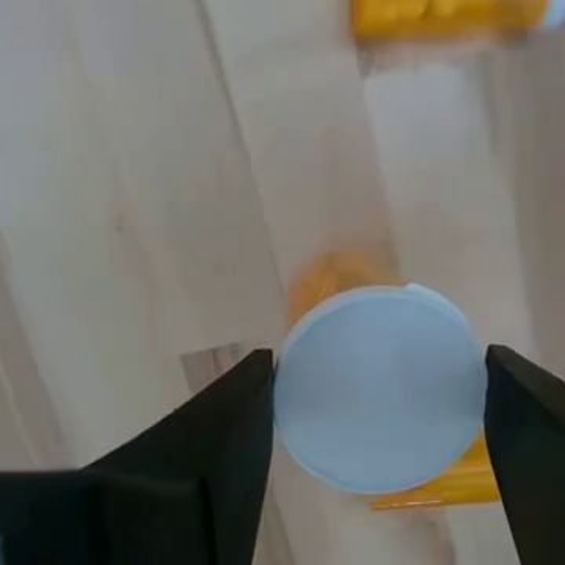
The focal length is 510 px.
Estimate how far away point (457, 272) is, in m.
0.186
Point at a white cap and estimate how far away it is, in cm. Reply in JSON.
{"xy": [382, 375], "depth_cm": 9.6}
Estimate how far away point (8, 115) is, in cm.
16.5
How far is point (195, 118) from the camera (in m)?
0.168
